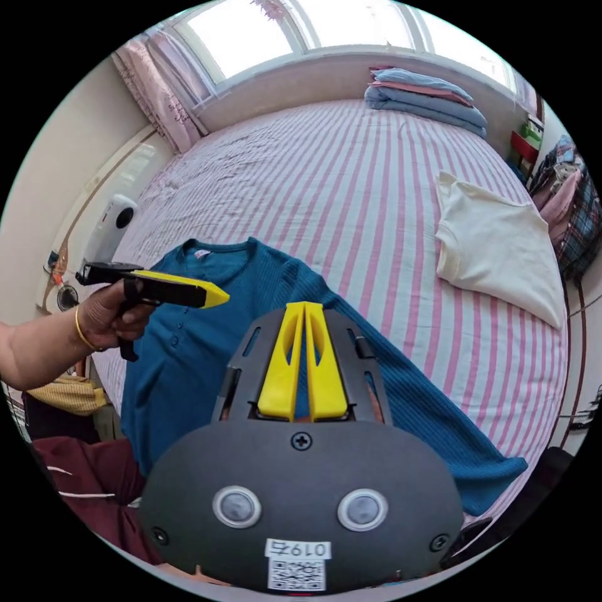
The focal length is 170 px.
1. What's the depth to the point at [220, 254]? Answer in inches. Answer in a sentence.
The depth is 13.1 in.
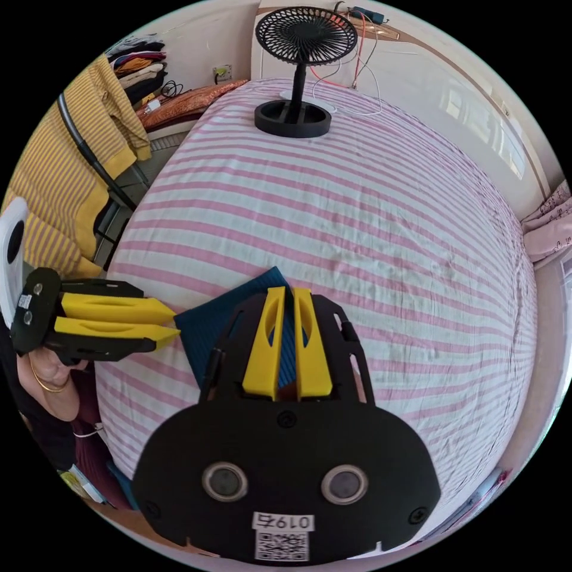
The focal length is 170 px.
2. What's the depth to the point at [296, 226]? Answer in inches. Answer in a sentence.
The depth is 7.4 in.
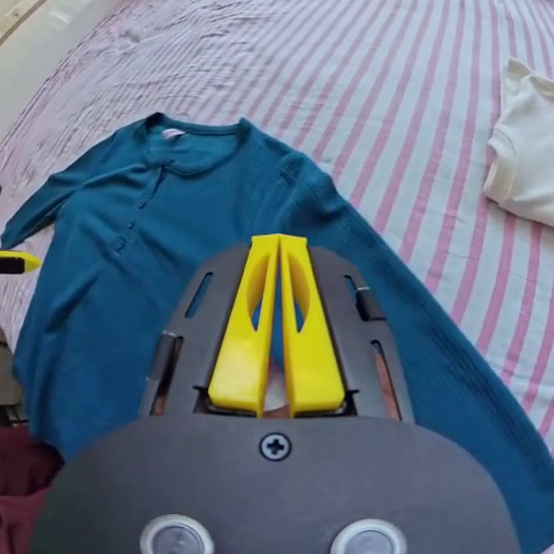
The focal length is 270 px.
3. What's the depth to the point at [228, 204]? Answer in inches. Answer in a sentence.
The depth is 12.2 in.
